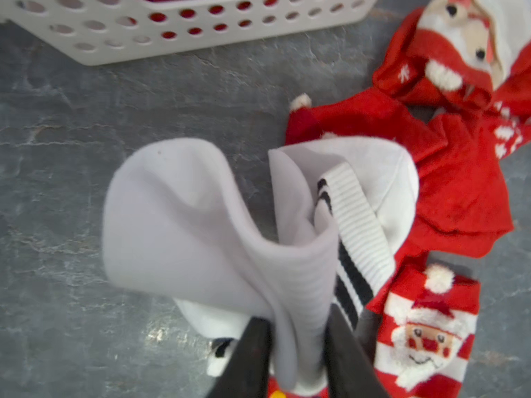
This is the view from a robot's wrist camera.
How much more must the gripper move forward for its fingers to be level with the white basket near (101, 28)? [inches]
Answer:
~3.0 in
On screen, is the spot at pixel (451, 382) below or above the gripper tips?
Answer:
Below
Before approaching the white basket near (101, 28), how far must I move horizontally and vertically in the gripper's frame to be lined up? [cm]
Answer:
Left by 9.6 cm, then up by 10.1 cm
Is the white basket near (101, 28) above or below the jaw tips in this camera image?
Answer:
Above
